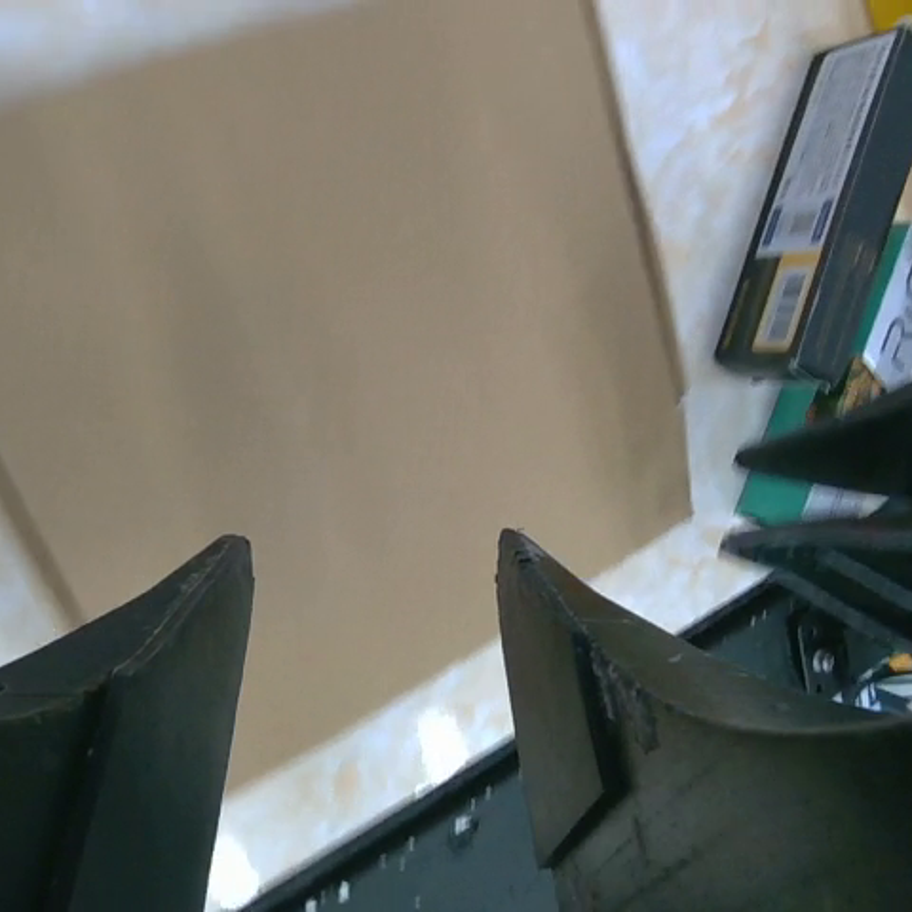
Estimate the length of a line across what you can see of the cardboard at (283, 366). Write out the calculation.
Actual size: about 28.7 cm
Edges: (198, 50), (375, 707)
Apparent size = sqrt((375 - 198)^2 + (707 - 50)^2) = 680 px
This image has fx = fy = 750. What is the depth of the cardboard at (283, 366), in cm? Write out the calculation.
Distance from the camera = focal length * actual size / apparent size = 750 * 28.7 / 680 = 31.7 cm
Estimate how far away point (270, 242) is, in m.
0.299
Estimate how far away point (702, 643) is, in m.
0.438
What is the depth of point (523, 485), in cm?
36.4
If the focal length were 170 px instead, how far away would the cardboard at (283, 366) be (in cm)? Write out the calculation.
Distance from the camera = focal length * actual size / apparent size = 170 * 28.7 / 680 = 7.2 cm
